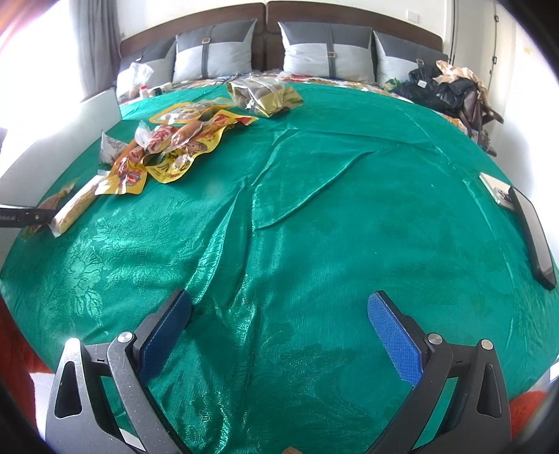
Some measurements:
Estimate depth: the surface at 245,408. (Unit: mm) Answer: 77 mm
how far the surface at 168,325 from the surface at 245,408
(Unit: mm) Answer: 55 mm
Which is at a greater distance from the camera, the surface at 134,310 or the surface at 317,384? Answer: the surface at 134,310
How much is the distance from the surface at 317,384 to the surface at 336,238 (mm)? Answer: 96 mm
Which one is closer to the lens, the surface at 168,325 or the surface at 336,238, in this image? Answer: the surface at 168,325
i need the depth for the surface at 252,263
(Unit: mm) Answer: 134 mm
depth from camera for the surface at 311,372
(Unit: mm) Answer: 90 mm
